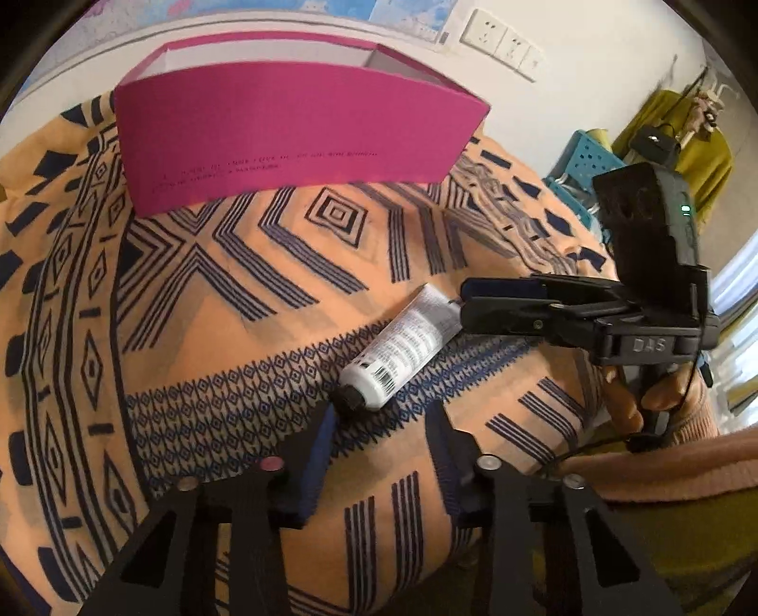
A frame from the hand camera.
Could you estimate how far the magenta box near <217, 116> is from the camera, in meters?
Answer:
Approx. 0.12 m.
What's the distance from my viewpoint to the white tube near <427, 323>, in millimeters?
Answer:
Approx. 154 mm.
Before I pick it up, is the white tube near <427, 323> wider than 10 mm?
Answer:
Yes.
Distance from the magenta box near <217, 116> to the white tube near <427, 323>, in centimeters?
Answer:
Approx. 18 cm.
